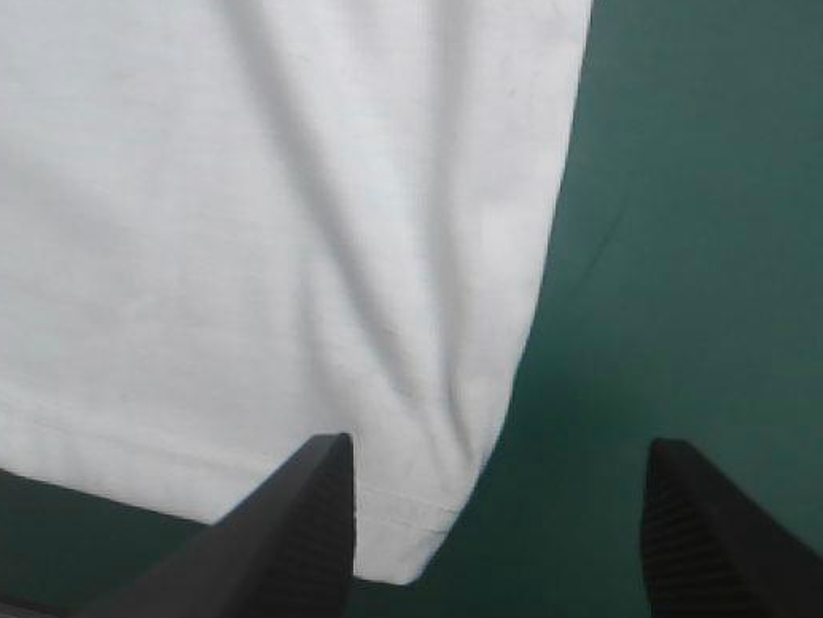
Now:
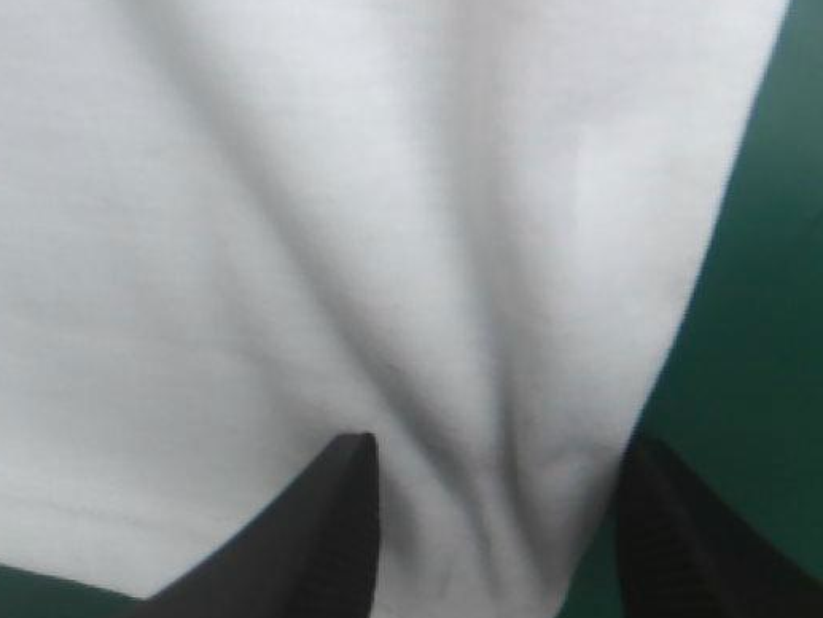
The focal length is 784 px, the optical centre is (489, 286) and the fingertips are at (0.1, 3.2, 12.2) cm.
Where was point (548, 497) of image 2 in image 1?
[470, 400]
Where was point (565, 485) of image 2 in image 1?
[480, 392]
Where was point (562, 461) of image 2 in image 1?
[479, 378]
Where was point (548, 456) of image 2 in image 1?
[471, 376]
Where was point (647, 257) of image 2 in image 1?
[518, 268]
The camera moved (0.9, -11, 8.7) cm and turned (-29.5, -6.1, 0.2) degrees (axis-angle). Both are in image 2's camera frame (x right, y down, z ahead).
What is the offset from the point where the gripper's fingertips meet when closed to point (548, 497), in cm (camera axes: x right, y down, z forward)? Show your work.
Match in image 1: (470, 400)
Lens distortion: small
With the camera's turn undone = (470, 400) rotated by (29.5, 6.1, -0.2) degrees = (557, -19)
Parallax in y = -19 - 497 = -516 px
Pixels from centre = -19 - 286 = -305 px
Depth = (focal length * move down - pixels from centre * move ahead) / parallax = (784 * (-11) - (-305) * 8.7) / (-516) = (-8624 - (-2653.5)) / (-516) = -5970.5 / (-516) = 11.6 cm
Right of the camera = (x - centre x) * depth / focal length = (548 - 489) * 11.6 / 784 = 0.9 cm
Down from the camera = (y - centre y) * depth / focal length = (497 - 286) * 11.6 / 784 = 3.1 cm
From the fingertips = (right, down, depth) - fingertips = (0.9, 3.1, 11.6) - (0.1, 3.2, 12.2) = (0.8, -0.1, -0.6) cm
Between the fingers? yes
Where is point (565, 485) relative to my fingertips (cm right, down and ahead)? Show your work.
Match in image 1: (480, 392)
Lens distortion: small
With the camera's turn undone = (480, 392) rotated by (29.5, 6.1, -0.2) degrees = (568, -29)
Parallax in y = -29 - 485 = -514 px
Pixels from centre = -29 - 286 = -315 px
Depth = (focal length * move down - pixels from centre * move ahead) / parallax = (784 * (-11) - (-315) * 8.7) / (-514) = (-8624 - (-2740.5)) / (-514) = -5883.5 / (-514) = 11.4 cm
Right of the camera = (x - centre x) * depth / focal length = (565 - 489) * 11.4 / 784 = 1.1 cm
Down from the camera = (y - centre y) * depth / focal length = (485 - 286) * 11.4 / 784 = 2.9 cm
From the fingertips = (right, down, depth) - fingertips = (1.1, 2.9, 11.4) - (0.1, 3.2, 12.2) = (1.0, -0.3, -0.8) cm
Between the fingers? yes
